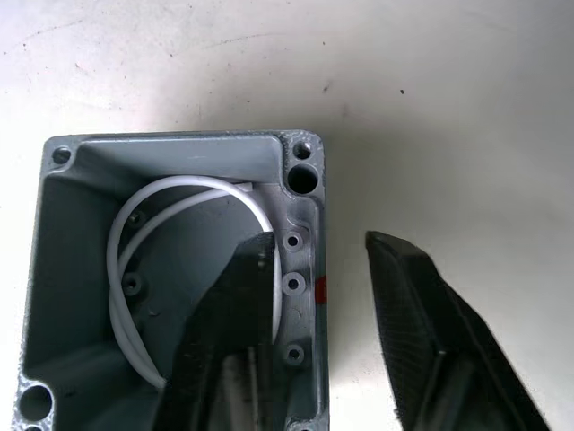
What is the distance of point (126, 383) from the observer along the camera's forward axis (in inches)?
4.46

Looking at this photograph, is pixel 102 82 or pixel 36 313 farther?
pixel 102 82

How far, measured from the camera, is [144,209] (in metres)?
0.13

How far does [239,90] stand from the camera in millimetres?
137

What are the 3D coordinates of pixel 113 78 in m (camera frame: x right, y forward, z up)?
(-0.070, 0.140, 0.055)

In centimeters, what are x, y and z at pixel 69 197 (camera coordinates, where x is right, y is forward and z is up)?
(-6.4, 10.1, 0.5)

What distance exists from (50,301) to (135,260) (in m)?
0.03

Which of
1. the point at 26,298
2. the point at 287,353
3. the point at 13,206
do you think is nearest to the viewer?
the point at 26,298

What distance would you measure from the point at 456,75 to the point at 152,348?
14.9 centimetres

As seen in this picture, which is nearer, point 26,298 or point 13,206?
point 26,298

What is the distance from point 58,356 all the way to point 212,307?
0.199 feet

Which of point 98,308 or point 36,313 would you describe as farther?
point 98,308

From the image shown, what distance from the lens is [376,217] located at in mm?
125

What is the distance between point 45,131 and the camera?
13.8 cm

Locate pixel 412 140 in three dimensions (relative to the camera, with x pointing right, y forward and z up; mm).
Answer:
(46, 129, 27)

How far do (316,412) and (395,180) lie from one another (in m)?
0.08

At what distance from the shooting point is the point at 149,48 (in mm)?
142

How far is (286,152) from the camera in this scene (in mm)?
94

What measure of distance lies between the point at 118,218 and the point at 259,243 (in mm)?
60

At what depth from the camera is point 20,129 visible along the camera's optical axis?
138 mm

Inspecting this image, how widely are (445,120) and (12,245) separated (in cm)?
17.0

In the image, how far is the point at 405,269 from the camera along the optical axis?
0.242 feet

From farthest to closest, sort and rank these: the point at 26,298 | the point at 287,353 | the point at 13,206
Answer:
the point at 13,206 > the point at 287,353 > the point at 26,298
